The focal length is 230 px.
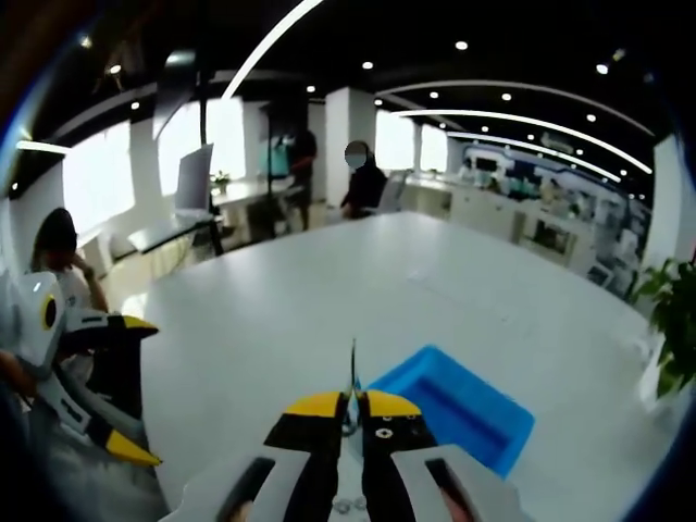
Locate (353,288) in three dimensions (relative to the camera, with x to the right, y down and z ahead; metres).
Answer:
(0.007, 0.024, 0.484)

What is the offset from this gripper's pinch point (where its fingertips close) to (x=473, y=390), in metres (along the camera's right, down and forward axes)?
(0.140, 0.072, 0.094)

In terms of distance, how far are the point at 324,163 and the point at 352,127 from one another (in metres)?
1.04

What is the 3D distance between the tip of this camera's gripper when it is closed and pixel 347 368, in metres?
0.19

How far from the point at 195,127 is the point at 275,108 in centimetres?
262.8

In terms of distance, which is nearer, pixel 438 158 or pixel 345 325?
pixel 345 325

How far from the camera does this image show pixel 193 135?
256.6cm

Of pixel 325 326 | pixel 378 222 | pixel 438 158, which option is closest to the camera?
pixel 325 326

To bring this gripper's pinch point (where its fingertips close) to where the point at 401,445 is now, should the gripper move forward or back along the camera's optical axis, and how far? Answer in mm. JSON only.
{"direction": "back", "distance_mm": 68}

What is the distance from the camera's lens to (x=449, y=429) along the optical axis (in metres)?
0.21

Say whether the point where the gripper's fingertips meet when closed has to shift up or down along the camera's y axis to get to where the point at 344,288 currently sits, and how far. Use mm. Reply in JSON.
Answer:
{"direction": "up", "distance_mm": 37}

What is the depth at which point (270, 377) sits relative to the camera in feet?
0.92

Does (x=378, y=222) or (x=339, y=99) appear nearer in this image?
(x=378, y=222)

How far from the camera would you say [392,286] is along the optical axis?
493 millimetres

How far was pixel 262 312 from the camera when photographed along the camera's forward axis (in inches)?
15.94

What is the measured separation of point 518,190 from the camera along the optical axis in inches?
145.44

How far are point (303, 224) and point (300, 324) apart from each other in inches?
95.44

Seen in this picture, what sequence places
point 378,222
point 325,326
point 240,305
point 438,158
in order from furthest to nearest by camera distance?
point 438,158 → point 378,222 → point 240,305 → point 325,326

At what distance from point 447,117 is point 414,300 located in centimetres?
586.2

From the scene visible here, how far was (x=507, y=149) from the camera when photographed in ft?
12.75

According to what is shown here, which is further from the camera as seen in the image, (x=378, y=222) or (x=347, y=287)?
(x=378, y=222)

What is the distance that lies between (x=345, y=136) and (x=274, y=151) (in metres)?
2.30

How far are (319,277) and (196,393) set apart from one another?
35.6cm

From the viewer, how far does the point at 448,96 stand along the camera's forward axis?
3084 mm

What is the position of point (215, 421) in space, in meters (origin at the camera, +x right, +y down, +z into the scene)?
(-0.166, 0.178, 0.207)

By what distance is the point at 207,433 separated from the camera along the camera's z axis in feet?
0.62

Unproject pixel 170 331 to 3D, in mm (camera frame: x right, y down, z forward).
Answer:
(-348, 104, 336)
